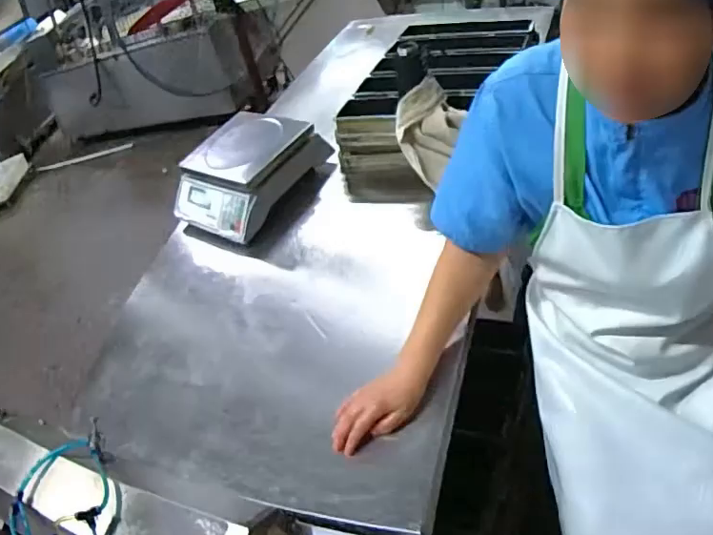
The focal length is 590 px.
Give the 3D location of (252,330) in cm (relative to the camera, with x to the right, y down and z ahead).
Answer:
(-19.8, 11.3, 108.0)

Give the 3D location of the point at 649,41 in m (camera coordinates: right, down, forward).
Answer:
(0.245, -0.204, 0.443)

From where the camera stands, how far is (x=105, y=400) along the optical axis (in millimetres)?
1094

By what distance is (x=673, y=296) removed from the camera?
66.7 centimetres

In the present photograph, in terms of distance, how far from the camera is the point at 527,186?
707 millimetres

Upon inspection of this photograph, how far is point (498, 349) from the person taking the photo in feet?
3.95

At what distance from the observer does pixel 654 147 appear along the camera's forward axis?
1.945ft

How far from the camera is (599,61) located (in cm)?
47.5

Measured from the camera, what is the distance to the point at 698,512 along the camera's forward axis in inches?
28.27

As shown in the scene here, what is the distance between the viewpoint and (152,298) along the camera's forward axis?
4.275ft

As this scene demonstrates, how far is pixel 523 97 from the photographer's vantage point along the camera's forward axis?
0.67m

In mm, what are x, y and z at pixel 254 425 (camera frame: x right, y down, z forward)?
(-180, 250, 936)
